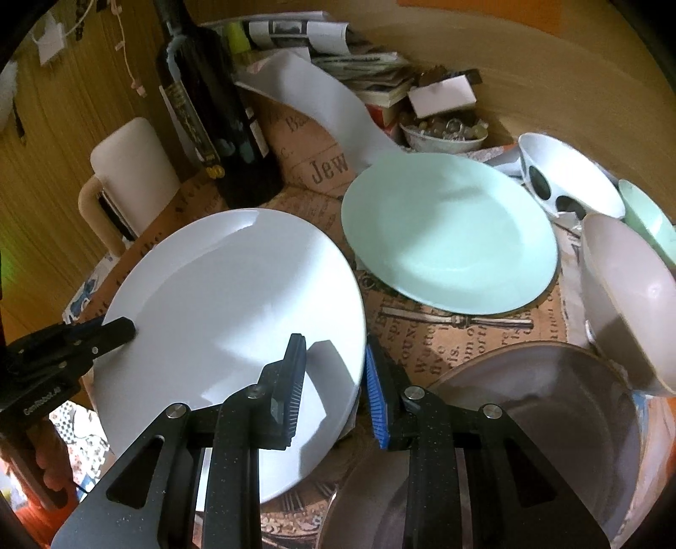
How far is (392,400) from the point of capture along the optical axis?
0.247 feet

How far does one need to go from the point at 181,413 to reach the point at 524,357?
143mm

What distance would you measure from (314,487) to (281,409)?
68mm

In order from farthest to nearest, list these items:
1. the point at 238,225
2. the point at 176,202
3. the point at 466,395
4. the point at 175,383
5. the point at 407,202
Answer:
the point at 176,202, the point at 407,202, the point at 238,225, the point at 175,383, the point at 466,395

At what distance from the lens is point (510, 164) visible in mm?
217

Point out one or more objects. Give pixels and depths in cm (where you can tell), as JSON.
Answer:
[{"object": "pale bowl", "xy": [625, 296]}, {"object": "large grey-brown plate", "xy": [549, 406]}, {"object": "small mint bowl", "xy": [651, 220]}, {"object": "mint green plate", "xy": [448, 232], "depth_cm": 18.7}]

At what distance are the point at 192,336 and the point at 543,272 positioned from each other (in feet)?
0.828

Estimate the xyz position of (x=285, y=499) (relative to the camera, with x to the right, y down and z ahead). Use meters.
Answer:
(-0.023, 0.110, 0.094)

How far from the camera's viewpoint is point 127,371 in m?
0.138

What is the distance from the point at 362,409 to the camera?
4.70 inches

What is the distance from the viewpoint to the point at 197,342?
157 mm

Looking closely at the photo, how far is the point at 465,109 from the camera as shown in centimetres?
21.5

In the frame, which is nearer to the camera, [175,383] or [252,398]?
[252,398]

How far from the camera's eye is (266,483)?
3.25 inches

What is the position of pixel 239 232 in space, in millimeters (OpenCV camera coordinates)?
(-67, -34, 181)

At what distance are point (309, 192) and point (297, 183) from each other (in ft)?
0.064

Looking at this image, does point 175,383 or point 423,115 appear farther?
point 423,115

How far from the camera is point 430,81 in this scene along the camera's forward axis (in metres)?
0.198
